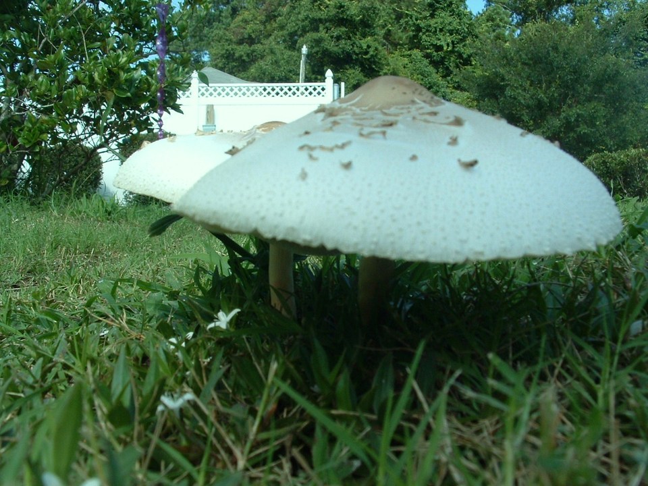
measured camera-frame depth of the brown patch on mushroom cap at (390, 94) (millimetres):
423
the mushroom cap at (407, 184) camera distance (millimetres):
367
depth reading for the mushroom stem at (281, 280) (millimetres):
480
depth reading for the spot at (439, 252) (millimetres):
354
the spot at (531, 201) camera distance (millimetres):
372
